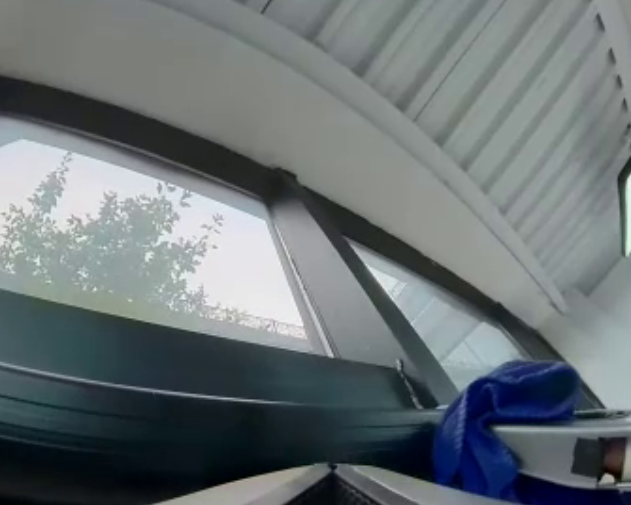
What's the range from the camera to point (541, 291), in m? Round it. 1.80 meters
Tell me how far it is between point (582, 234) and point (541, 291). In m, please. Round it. 0.74 meters
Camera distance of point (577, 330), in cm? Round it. 188 centimeters
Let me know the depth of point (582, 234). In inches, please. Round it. 75 inches
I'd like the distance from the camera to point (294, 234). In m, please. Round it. 0.61 meters
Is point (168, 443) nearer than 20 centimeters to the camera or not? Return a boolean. true
